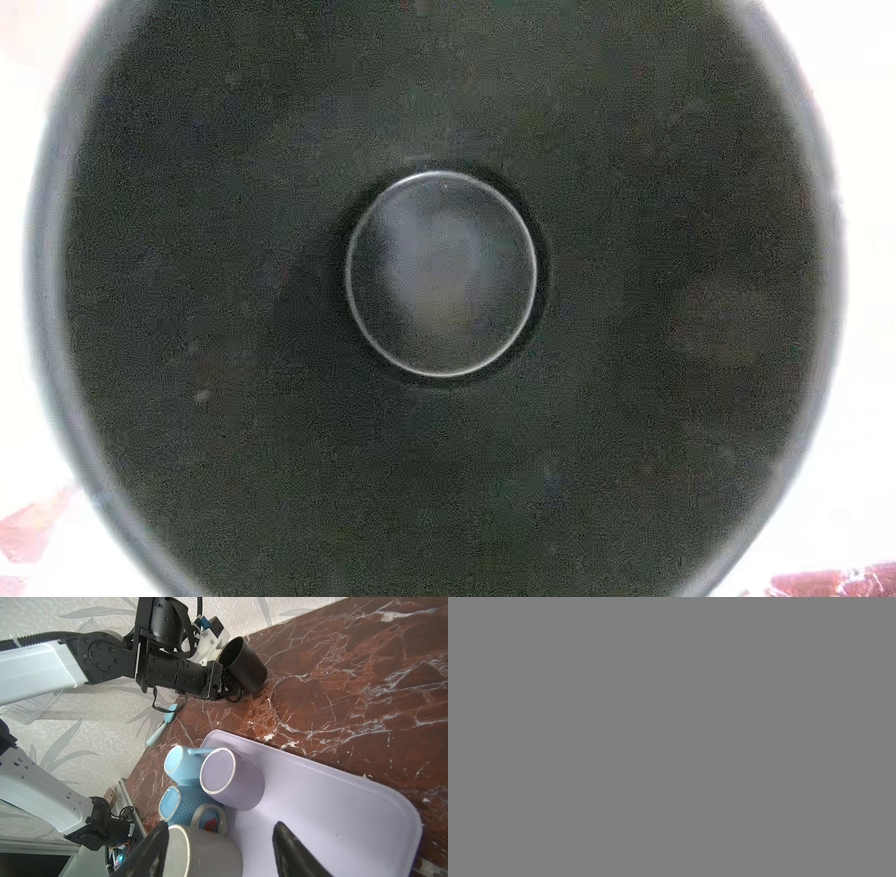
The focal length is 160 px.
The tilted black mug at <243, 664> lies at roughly 33.1 centimeters from the camera.
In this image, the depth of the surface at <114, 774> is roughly 70.3 centimeters.
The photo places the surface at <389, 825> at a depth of 17.3 centimeters.
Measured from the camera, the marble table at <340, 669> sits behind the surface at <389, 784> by 10.9 centimeters.
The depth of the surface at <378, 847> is 17.0 centimeters.
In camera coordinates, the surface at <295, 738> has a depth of 29.1 centimeters.
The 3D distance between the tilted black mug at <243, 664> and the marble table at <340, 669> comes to 18.3 centimeters.
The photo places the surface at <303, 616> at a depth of 44.2 centimeters.
